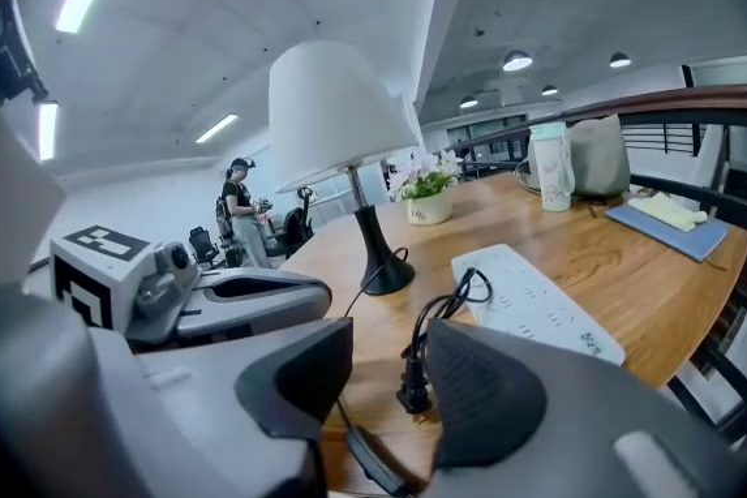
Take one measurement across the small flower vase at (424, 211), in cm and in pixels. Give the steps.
Actual size ≈ 12.4 cm
Opposite edges: (408, 216), (451, 203)
Size in pixels = sqrt((451 - 408)^2 + (216 - 203)^2) = 45 px
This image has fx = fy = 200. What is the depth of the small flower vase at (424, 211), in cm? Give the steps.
Distance = focal length * actual size / size in pixels = 200 * 12.4 / 45 = 55.1 cm
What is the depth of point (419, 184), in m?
0.500
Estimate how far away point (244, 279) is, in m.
0.133
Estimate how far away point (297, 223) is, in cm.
197.9
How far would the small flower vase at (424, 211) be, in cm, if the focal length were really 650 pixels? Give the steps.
Distance = focal length * actual size / size in pixels = 650 * 12.4 / 45 = 179.1 cm
